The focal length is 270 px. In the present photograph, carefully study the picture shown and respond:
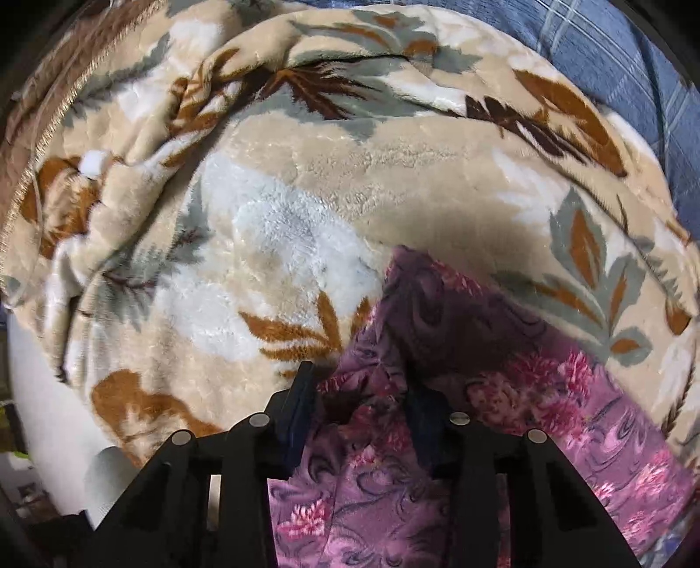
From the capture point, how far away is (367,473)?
86 millimetres

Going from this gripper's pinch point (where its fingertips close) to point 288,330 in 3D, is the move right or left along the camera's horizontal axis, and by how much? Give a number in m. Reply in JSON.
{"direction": "left", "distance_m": 0.031}

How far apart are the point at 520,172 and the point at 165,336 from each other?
21.8 centimetres

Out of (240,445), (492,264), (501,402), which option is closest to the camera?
(240,445)

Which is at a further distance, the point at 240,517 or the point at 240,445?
the point at 240,445

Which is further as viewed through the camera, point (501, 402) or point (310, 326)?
point (310, 326)

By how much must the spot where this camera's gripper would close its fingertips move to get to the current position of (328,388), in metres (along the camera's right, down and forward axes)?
(-0.012, -0.002, -0.028)

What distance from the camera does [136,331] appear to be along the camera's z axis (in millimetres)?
126

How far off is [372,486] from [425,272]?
86 millimetres

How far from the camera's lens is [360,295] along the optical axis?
11.4cm

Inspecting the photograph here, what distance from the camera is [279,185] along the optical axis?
4.54 inches

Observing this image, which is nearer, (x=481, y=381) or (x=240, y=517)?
(x=240, y=517)

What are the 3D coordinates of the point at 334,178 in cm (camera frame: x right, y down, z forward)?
(-1.0, -5.6, 11.6)

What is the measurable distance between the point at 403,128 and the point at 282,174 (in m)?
0.064

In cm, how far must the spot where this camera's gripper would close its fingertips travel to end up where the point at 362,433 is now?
4.0

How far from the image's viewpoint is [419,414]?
3.11 inches

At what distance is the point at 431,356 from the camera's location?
98 mm

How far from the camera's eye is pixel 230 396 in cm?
12.0

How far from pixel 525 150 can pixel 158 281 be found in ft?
0.739

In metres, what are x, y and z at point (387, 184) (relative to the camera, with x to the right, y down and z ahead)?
(0.015, -0.053, 0.116)

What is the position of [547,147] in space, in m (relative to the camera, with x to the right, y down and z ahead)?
(0.116, -0.092, 0.113)

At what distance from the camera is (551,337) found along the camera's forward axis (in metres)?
0.088

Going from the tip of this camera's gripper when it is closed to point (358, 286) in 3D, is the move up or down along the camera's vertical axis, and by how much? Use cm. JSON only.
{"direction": "up", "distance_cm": 4.2}

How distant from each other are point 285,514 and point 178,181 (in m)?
0.186

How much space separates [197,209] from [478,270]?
14.3 cm

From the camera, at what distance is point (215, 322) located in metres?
0.123

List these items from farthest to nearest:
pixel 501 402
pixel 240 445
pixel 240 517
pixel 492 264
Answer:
pixel 492 264 > pixel 501 402 > pixel 240 445 > pixel 240 517
